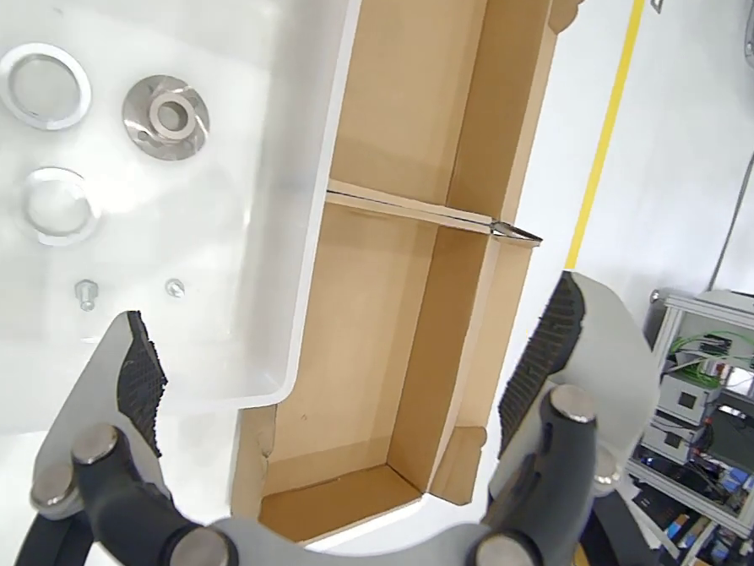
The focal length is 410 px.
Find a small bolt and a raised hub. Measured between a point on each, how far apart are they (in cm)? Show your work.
Small bolt: at (84, 296), depth ≈ 28.7 cm
Raised hub: at (164, 116), depth ≈ 27.1 cm
Gap across the image ≈ 13.7 cm
Depth gap = 28.7 - 27.1 = 1.6 cm
Straight-line distance = √(gap across the image² + depth gap²) = √(13.7² + 1.6²) = 13.8 cm
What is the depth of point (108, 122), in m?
0.268
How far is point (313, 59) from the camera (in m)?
0.274
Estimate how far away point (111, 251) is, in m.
0.289
